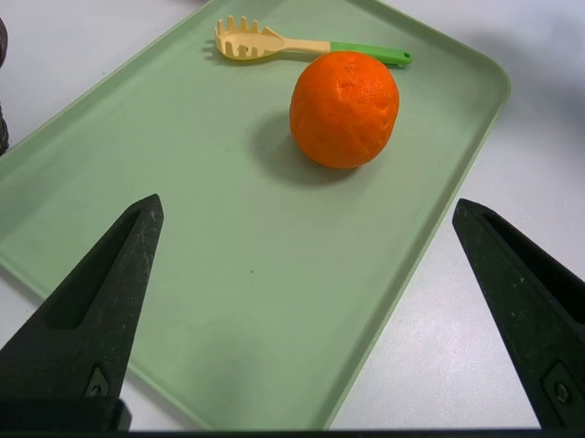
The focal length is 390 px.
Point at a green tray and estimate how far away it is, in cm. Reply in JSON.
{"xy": [295, 238], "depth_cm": 27.0}
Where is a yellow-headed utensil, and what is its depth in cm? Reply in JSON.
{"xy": [246, 43], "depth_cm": 34.1}
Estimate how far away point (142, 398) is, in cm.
22.0
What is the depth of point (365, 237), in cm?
27.6
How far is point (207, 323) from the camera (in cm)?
23.9
